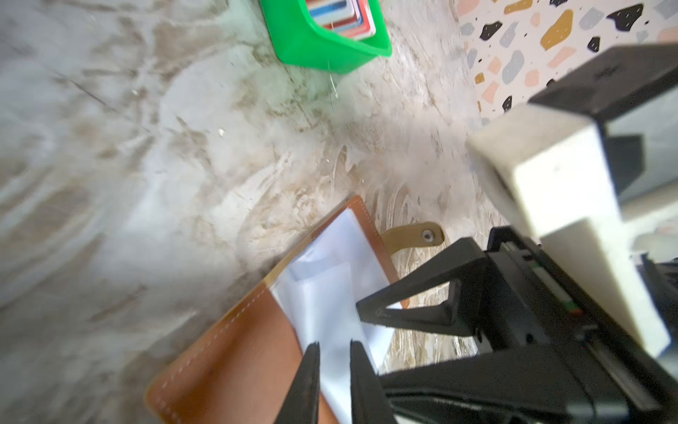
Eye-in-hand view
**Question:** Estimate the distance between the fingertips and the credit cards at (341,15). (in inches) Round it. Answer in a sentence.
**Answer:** It measures 8 inches.

